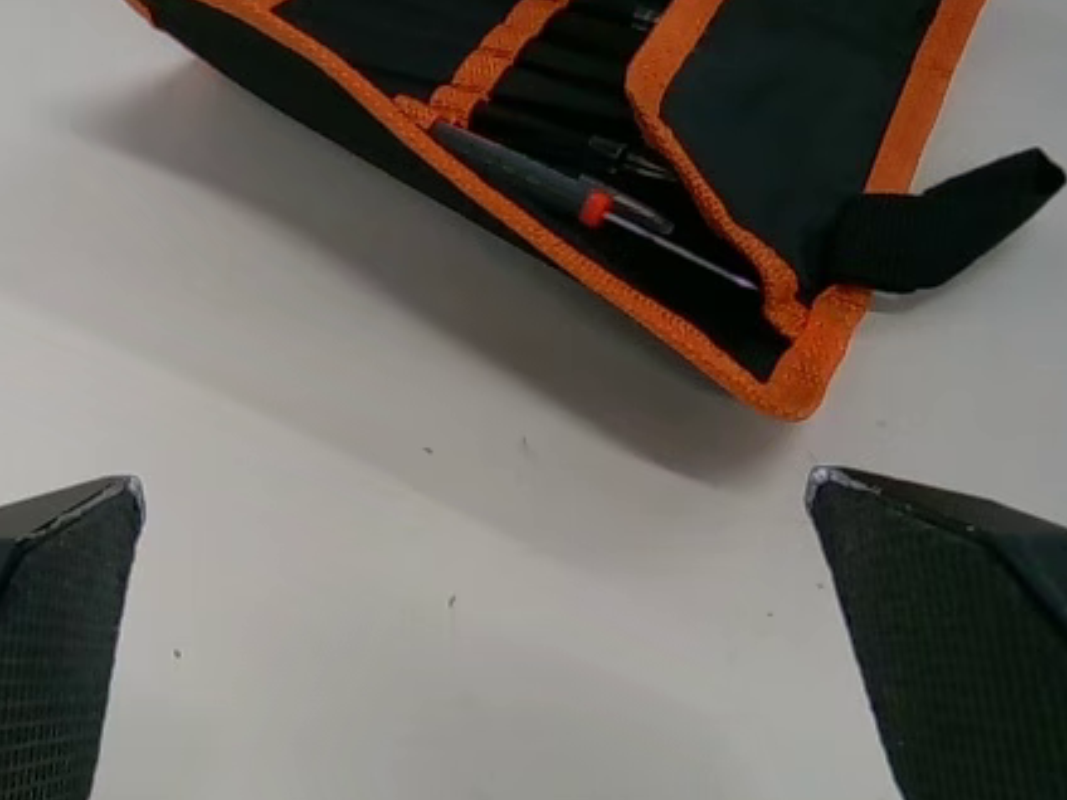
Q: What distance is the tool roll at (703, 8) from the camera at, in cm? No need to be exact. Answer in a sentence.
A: The range from the camera to the tool roll at (703, 8) is 23 centimeters.
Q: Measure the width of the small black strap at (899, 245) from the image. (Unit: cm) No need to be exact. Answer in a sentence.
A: The width across the small black strap at (899, 245) works out to 2 centimeters.
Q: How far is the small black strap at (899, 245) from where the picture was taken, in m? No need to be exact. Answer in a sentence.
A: The camera is separated from the small black strap at (899, 245) by 0.20 meters.
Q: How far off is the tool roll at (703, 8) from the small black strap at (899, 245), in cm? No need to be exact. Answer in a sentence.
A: The distance of the small black strap at (899, 245) from the tool roll at (703, 8) is about 7 centimeters.
